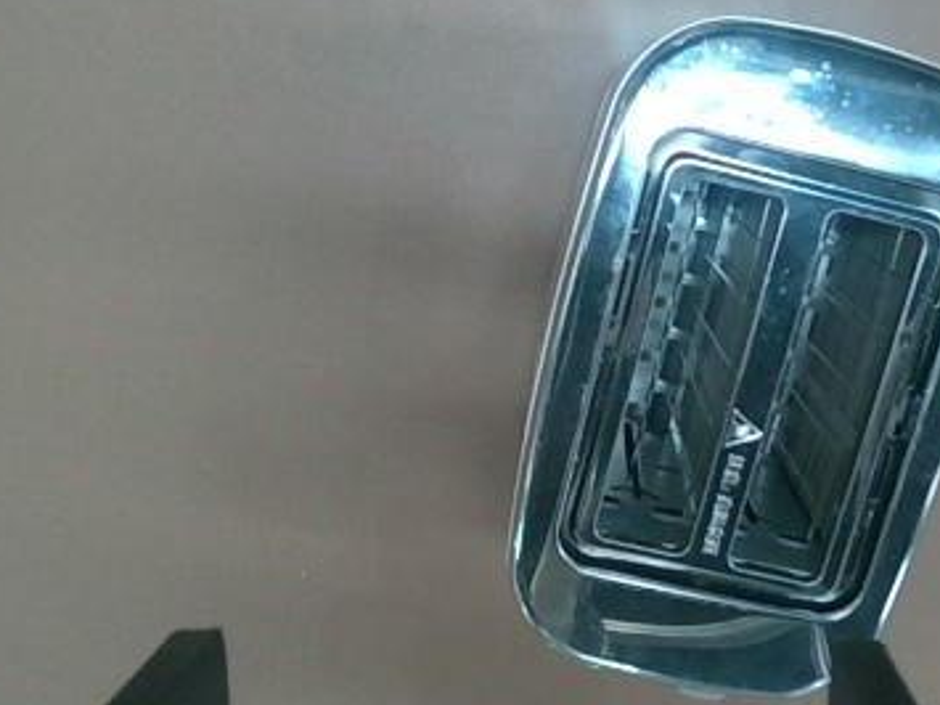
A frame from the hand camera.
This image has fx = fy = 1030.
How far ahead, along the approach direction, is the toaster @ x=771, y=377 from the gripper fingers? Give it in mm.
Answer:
The toaster @ x=771, y=377: 210 mm.
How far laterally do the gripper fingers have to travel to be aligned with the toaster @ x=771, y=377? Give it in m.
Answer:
That's 0.073 m right.
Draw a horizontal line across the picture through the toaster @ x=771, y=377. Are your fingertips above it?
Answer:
No.
